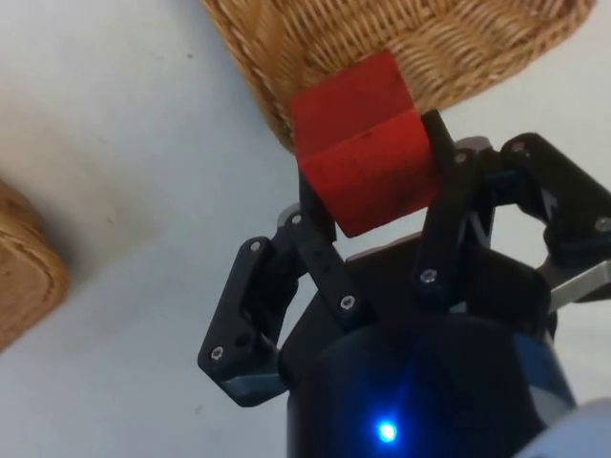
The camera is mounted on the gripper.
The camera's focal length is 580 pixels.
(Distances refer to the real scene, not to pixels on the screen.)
What's the spatial distance between point column 205, row 285 and point column 482, row 95?
roughly 26.4 cm
Which object lies further away from the lens, point column 482, row 95 or point column 205, row 285?
point column 205, row 285
What's the camera's distance to point column 132, row 399?
roughly 57.9 cm
depth check: point column 412, row 222 vs point column 102, row 160, which is farther
point column 412, row 222
How far from the camera would you say point column 8, row 360 is?
roughly 52.6 cm
How long would a straight line from point column 132, row 399 to point column 115, row 415 be?
roughly 3.2 cm
Give me the depth of point column 115, row 415.
roughly 59.4 cm
